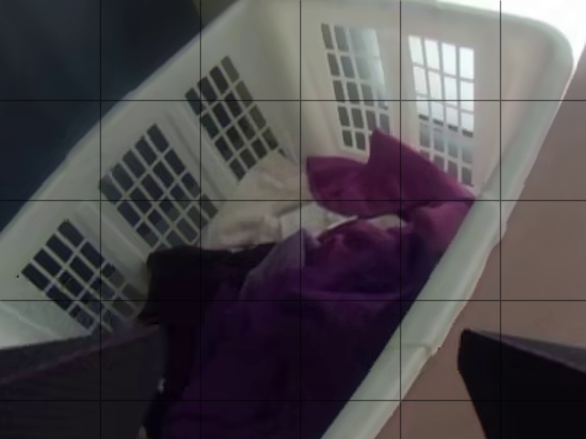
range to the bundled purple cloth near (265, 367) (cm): 37
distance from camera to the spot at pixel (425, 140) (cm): 60
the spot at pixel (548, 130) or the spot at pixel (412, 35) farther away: spot at pixel (412, 35)
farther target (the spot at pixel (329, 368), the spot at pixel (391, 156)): spot at pixel (391, 156)
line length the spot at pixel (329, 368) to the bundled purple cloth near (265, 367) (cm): 6
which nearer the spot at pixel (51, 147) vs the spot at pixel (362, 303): spot at pixel (362, 303)
